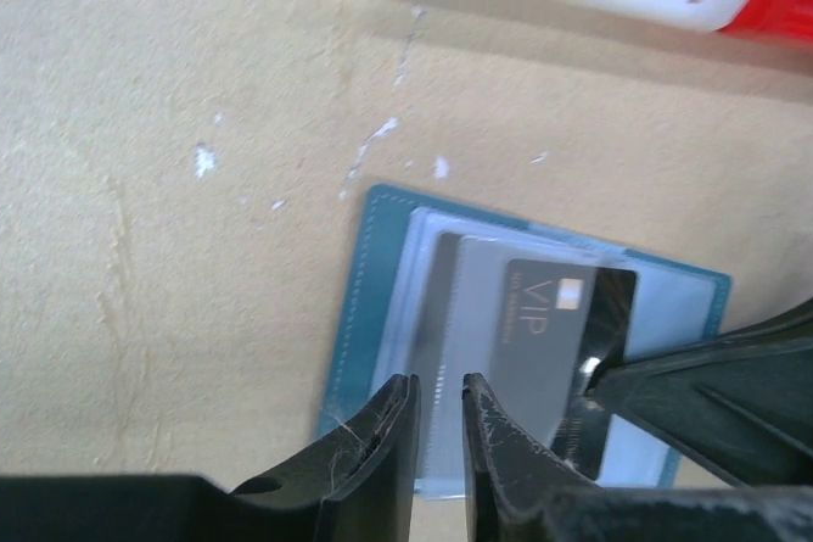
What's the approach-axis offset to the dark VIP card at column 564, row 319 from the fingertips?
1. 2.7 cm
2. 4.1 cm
2

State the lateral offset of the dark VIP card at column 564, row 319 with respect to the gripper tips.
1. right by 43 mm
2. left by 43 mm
1

